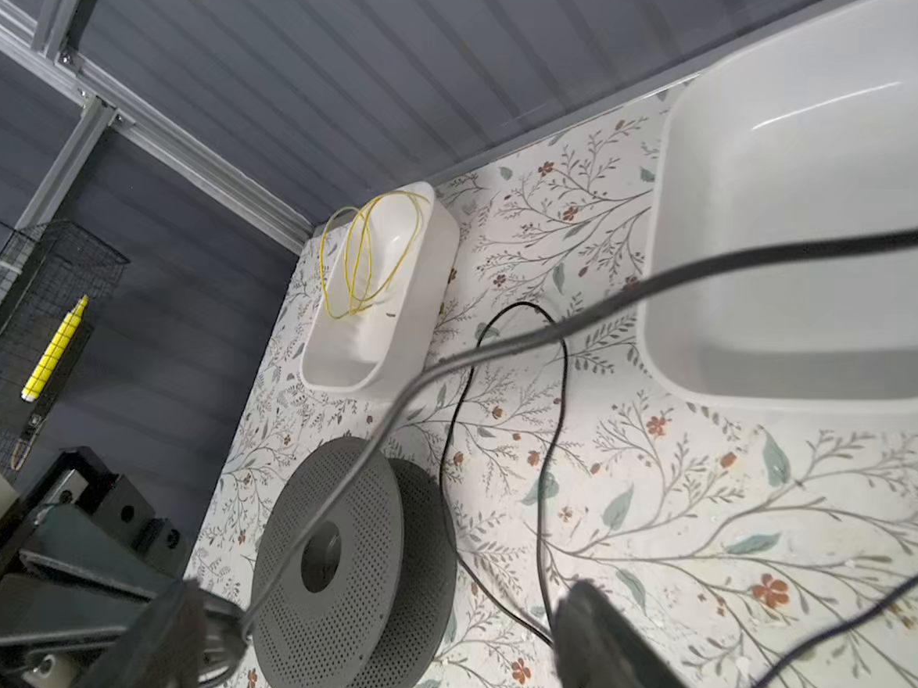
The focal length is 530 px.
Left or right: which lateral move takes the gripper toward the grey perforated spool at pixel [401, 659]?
Right.
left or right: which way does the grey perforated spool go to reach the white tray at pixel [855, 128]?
Right.
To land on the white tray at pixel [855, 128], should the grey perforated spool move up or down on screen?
Up.
